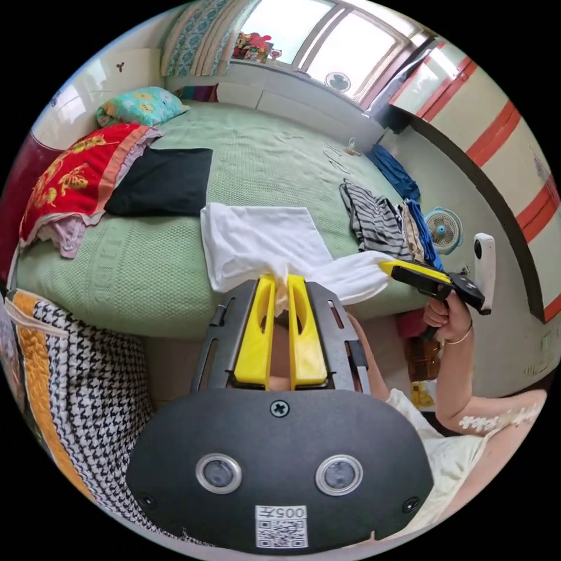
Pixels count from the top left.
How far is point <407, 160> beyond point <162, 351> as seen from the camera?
Approx. 51.4 centimetres
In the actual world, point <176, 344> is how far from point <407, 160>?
Approx. 250.7 centimetres
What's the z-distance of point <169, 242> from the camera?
Approx. 31.9 centimetres
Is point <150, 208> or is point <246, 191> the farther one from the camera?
Point <246, 191>
